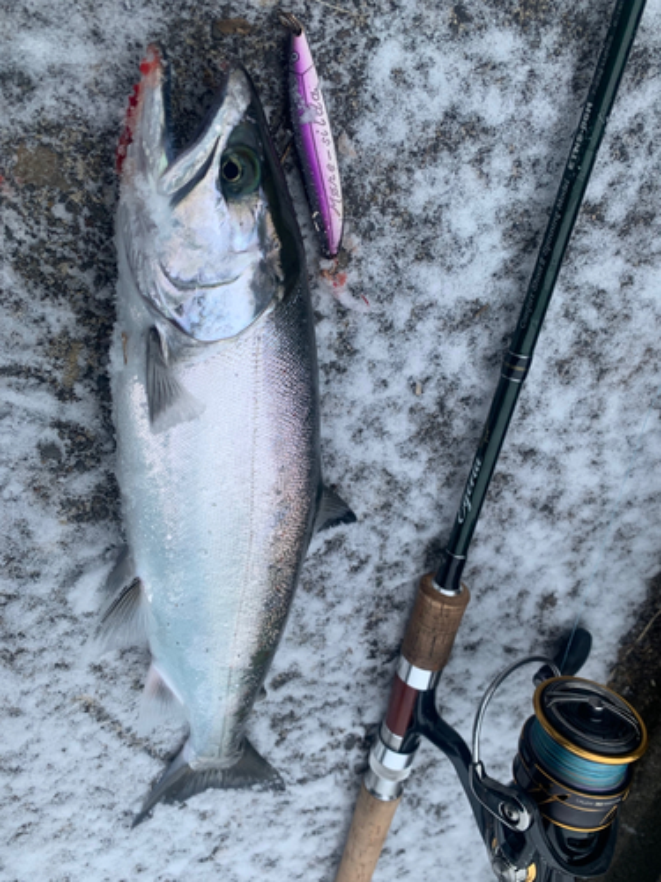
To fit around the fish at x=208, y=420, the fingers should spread 8.1 centimetres.
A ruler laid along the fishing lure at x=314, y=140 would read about 10.7 centimetres.
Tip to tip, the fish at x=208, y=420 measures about 29.7 centimetres.
